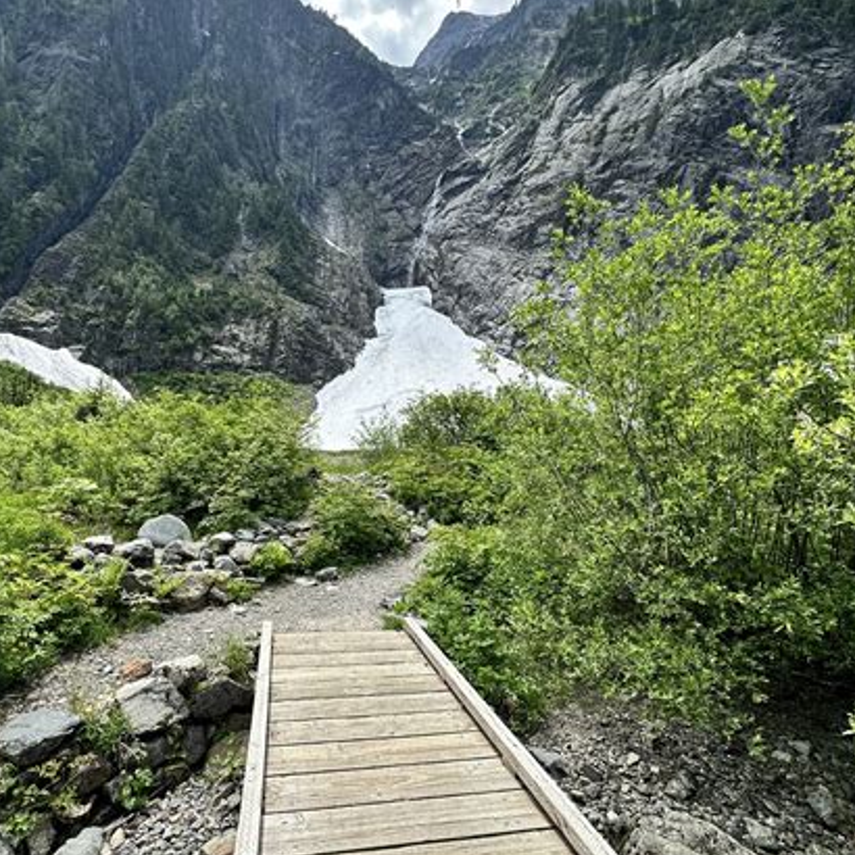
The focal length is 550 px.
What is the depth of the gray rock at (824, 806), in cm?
394.9
